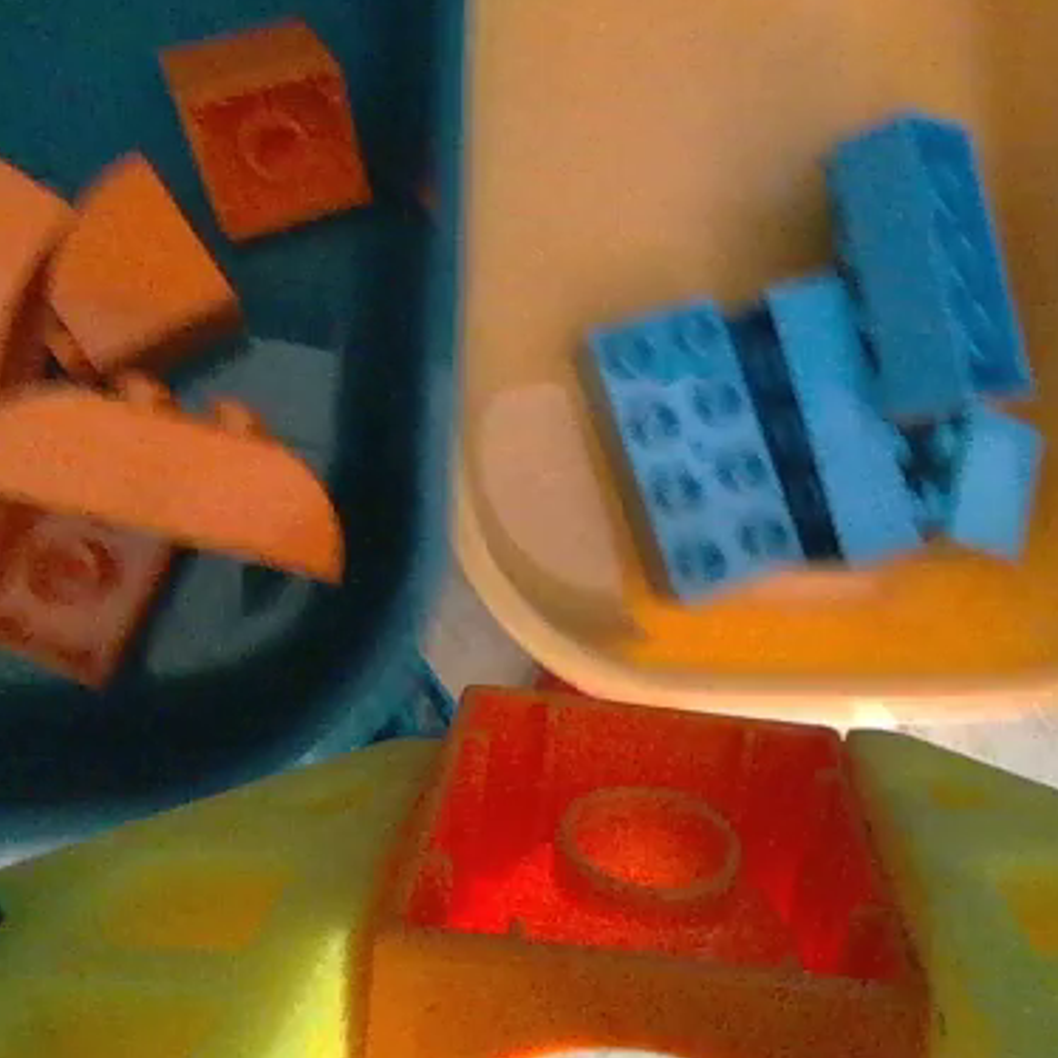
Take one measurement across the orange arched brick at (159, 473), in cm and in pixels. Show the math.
Real span: about 2.0 cm
Edge pixels: (145, 530), (175, 412)
Apparent span = sqrt((175 - 145)^2 + (530 - 412)^2) = 122 px
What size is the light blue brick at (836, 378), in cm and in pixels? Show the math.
Real span: about 6.3 cm
Edge pixels: (807, 279), (888, 556)
Apparent span = sqrt((888 - 807)^2 + (556 - 279)^2) = 289 px
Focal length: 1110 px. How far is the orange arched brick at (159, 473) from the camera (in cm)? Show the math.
Depth = focal length * real span / apparent span = 1110 * 2.0 / 122 = 18.2 cm
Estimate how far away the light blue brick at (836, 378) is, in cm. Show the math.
Depth = focal length * real span / apparent span = 1110 * 6.3 / 289 = 24.2 cm
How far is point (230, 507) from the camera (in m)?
0.181
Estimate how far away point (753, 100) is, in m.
0.285
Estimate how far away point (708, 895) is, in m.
0.079
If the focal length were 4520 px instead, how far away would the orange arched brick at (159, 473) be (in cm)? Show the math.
Depth = focal length * real span / apparent span = 4520 * 2.0 / 122 = 74.1 cm
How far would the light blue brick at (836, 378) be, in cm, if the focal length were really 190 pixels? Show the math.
Depth = focal length * real span / apparent span = 190 * 6.3 / 289 = 4.1 cm
